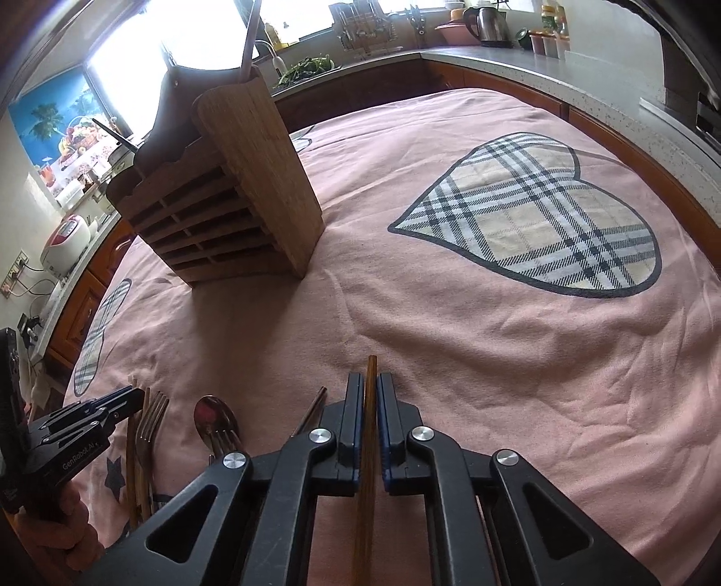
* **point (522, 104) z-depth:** 26.9 centimeters
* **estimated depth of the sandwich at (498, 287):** not found
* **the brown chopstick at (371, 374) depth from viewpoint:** 12.6 centimeters
